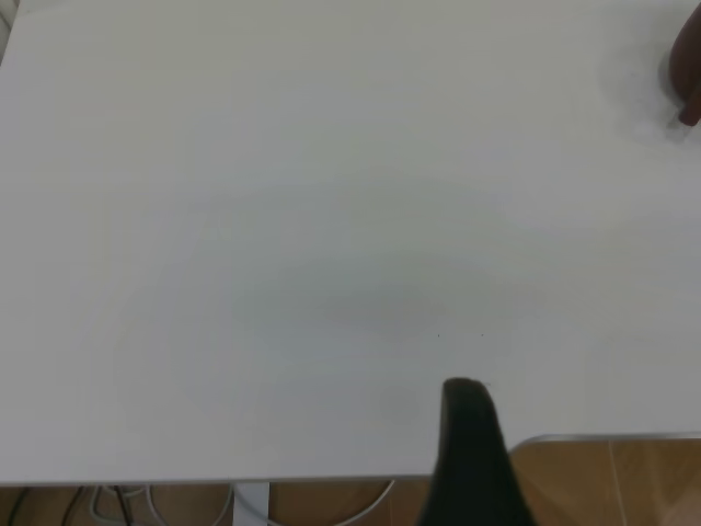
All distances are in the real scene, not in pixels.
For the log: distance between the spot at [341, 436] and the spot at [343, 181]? 205 mm
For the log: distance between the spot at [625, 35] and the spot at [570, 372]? 321 mm
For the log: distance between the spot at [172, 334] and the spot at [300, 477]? 139 mm
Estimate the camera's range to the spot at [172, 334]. 490 mm
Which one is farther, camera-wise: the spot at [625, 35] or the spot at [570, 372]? The spot at [625, 35]
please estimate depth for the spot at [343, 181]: 543 mm
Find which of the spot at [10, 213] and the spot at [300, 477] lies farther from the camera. The spot at [10, 213]
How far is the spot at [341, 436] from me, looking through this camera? 457 mm
